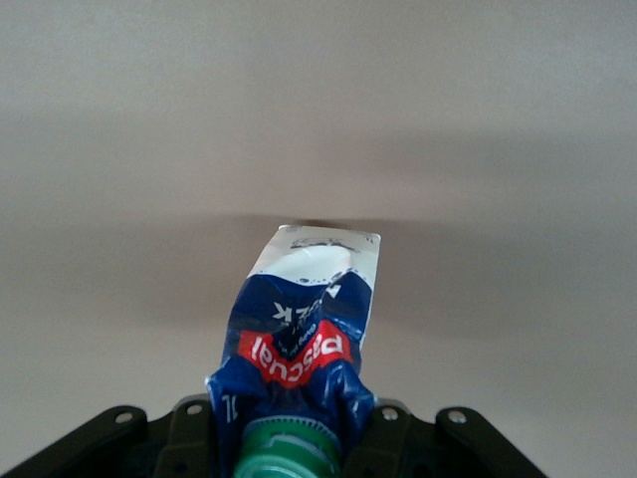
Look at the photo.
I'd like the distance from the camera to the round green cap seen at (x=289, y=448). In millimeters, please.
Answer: In this image, the depth of the round green cap seen at (x=289, y=448) is roughly 96 millimeters.
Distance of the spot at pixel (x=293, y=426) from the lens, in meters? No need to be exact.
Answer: The range from the camera to the spot at pixel (x=293, y=426) is 0.10 meters.
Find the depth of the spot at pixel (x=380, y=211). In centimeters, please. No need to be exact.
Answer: Along the camera's viewing axis, the spot at pixel (x=380, y=211) is 31 centimeters out.
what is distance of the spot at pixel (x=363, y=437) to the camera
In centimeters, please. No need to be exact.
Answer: Along the camera's viewing axis, the spot at pixel (x=363, y=437) is 10 centimeters out.
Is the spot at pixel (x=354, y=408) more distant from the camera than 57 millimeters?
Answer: Yes.
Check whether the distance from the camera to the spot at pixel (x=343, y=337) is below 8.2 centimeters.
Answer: No.
